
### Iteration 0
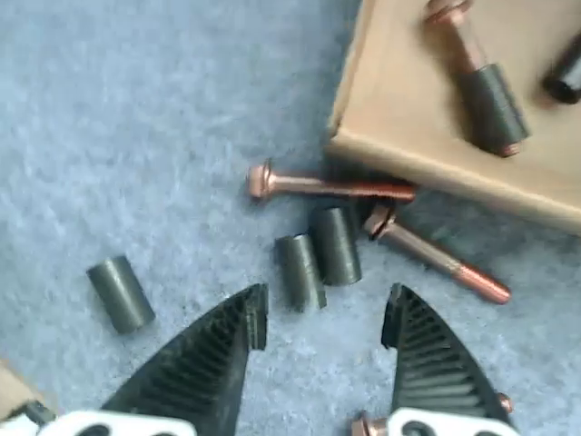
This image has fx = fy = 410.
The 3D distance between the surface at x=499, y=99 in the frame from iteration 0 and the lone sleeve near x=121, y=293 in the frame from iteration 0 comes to 18.2 cm.
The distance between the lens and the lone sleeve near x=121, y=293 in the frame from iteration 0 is 18.3 cm.

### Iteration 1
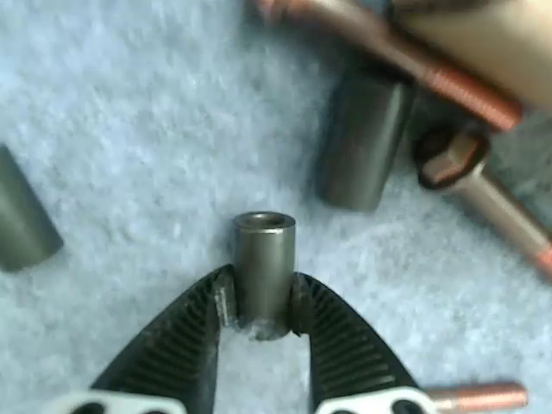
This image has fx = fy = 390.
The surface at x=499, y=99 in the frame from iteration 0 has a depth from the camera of 17.0 cm.
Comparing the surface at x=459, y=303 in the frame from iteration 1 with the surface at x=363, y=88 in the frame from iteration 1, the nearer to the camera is the surface at x=363, y=88 in the frame from iteration 1.
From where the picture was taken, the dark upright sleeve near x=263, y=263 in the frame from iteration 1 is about 10.2 cm away.
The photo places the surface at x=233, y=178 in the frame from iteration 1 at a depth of 11.1 cm.
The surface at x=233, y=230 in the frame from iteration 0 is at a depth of 19.3 cm.
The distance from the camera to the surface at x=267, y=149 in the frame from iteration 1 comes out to 10.7 cm.
